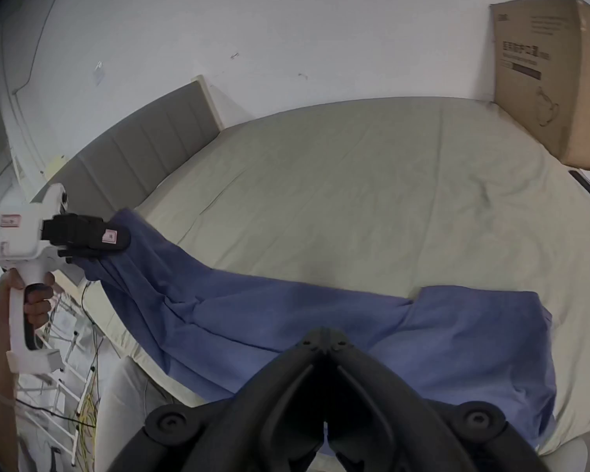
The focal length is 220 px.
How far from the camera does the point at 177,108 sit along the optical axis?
925 mm

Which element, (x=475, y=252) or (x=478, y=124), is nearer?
(x=475, y=252)

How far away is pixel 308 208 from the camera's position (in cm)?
40.5

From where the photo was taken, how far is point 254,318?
25.5cm

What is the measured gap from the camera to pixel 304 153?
22.78 inches

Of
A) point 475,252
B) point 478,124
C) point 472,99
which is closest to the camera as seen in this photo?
point 475,252

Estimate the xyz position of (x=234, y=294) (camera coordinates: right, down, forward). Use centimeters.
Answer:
(-8.4, 7.9, 29.4)

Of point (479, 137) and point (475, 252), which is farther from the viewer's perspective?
point (479, 137)

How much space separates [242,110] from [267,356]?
1.297m

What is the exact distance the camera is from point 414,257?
264mm

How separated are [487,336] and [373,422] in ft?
0.686

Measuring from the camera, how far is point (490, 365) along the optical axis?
0.437 feet

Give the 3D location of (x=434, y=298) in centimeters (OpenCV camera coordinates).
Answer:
(15.4, 7.1, 20.9)

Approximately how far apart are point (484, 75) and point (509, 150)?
620 mm

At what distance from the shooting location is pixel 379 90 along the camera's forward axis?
0.837 m

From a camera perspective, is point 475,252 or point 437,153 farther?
point 437,153

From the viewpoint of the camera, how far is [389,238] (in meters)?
0.299

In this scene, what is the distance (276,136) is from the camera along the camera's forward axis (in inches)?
30.19

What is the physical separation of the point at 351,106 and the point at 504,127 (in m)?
0.606

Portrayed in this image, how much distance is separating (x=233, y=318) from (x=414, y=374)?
0.213 metres

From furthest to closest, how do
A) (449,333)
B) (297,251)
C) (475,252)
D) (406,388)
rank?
(297,251) > (475,252) > (449,333) > (406,388)

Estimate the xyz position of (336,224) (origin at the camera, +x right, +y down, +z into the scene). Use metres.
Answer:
(0.067, -0.018, 0.352)

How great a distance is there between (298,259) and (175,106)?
1.095 metres
